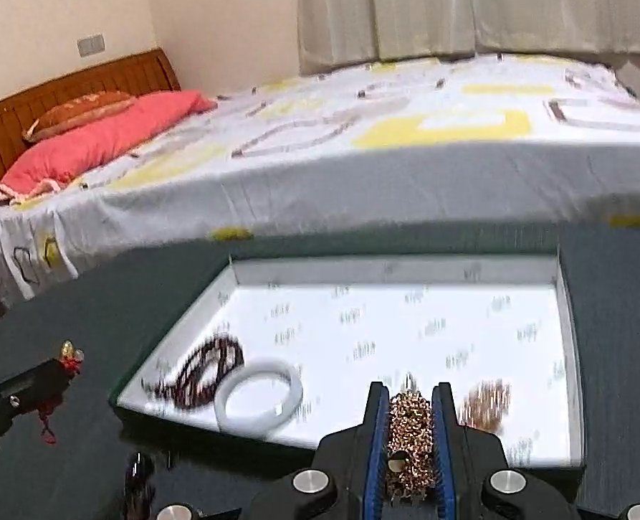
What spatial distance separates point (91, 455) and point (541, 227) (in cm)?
52.8

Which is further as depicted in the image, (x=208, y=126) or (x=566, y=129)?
(x=208, y=126)

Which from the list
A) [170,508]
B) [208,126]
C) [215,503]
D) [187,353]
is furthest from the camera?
[208,126]

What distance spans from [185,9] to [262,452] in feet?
7.925

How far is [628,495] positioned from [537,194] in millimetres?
399

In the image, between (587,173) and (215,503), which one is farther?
(587,173)

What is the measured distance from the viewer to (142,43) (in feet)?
6.860

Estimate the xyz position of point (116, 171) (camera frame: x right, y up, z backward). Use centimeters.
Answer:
(-52.7, 22.5, -102.9)

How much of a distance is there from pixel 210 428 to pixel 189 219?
1.699ft

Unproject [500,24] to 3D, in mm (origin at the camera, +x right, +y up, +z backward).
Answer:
(686, 988, -1518)

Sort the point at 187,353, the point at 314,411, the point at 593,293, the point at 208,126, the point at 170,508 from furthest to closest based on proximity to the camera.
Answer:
the point at 208,126, the point at 187,353, the point at 593,293, the point at 314,411, the point at 170,508

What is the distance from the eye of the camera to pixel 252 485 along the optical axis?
251mm

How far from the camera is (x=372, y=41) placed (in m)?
1.781

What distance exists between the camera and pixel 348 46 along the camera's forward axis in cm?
182.2

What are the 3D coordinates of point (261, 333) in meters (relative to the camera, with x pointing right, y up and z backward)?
(-0.054, -0.064, -0.391)

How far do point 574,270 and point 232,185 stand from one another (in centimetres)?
50.1

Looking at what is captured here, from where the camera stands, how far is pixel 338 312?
38.9 centimetres

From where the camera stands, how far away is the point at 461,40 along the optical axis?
1.598 meters

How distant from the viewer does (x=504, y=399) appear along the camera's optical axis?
0.250 meters

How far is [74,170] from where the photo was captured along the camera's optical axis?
1.176m

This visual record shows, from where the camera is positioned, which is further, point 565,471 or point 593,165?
point 593,165

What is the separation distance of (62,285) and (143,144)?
0.806 meters

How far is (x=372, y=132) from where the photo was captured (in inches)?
26.72
